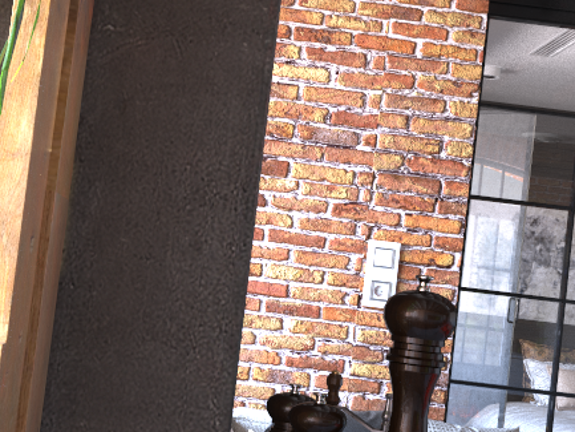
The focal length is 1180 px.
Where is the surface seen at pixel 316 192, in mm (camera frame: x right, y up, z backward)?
(111, 93, -4576)

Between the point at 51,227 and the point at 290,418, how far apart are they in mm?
254

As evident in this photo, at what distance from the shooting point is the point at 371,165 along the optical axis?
15.1ft

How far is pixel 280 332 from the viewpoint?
4540 mm

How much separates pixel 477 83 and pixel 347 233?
2.56 feet

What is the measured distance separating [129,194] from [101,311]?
9 centimetres

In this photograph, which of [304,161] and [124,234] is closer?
[124,234]

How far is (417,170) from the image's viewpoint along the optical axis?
4.62 meters

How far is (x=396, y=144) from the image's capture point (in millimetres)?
4613

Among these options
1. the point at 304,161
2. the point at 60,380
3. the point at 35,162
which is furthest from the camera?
the point at 304,161

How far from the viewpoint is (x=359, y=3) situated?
4637 mm

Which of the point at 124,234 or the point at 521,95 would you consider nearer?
the point at 124,234

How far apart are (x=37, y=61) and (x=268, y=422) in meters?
3.57

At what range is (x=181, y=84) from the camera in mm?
934

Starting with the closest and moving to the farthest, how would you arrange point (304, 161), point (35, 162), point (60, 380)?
point (35, 162) < point (60, 380) < point (304, 161)

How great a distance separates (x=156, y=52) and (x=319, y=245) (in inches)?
144

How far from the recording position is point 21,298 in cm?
76

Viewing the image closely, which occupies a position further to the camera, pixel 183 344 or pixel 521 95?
pixel 521 95

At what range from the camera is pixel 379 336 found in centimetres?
457

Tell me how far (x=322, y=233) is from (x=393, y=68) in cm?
70

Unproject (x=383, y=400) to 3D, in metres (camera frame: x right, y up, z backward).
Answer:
(0.37, -0.71, -4.56)

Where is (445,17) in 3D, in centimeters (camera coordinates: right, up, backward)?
(62, 77, -466)

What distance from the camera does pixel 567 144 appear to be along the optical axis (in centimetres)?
488
